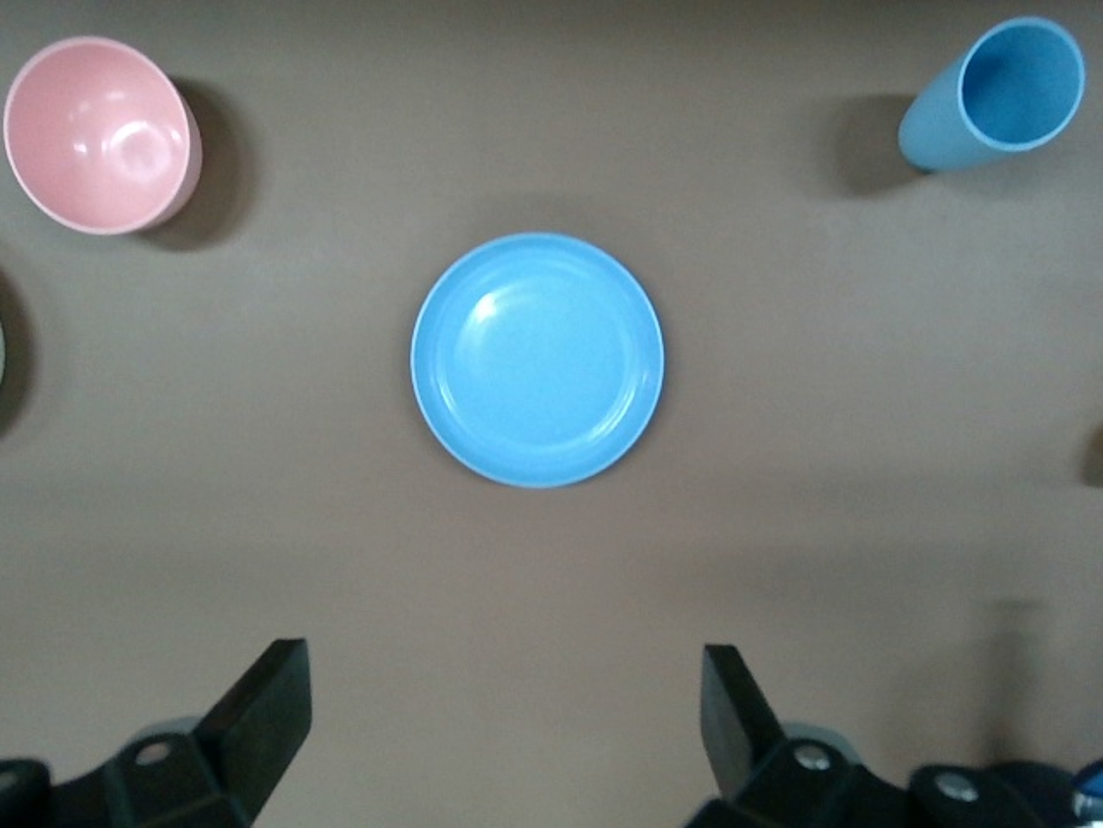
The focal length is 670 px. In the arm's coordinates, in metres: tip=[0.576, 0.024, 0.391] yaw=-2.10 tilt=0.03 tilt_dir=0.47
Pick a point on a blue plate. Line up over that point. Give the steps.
Blue plate: at (538, 337)
Where the gripper would land: (552, 444)
Offset right in the image: about -0.009 m
Offset up in the image: about 0.087 m
Image right, in the arm's axes = (cos(yaw), sin(yaw)) = (cos(-2.10), sin(-2.10)) = (-0.505, -0.863)
Image up, in the arm's axes = (-sin(yaw), cos(yaw)) = (0.863, -0.505)
Move = offset right * image right + offset up * image up = -0.009 * (-0.505, -0.863) + 0.087 * (0.863, -0.505) = (0.080, -0.036) m
New position = tip + move = (0.576, 0.024) + (0.080, -0.036) = (0.656, -0.012) m
Distance to move = sqrt(0.080^2 + (-0.036)^2) = 0.088 m
Already lined up (within 0.02 m)? 0.088 >= 0.02, so no
